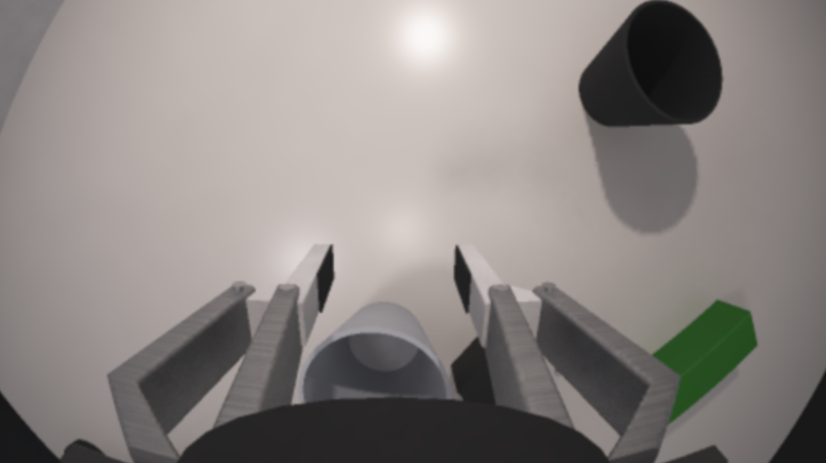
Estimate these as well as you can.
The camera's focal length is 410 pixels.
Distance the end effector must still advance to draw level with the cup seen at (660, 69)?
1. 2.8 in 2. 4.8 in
2
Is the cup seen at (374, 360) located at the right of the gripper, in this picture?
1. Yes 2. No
2
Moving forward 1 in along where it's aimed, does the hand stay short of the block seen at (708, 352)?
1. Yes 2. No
1
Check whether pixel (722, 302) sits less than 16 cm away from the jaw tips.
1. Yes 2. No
2
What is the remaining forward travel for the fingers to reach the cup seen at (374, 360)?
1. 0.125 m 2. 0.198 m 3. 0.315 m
1
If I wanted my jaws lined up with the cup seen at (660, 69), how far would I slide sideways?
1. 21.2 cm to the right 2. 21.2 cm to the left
1
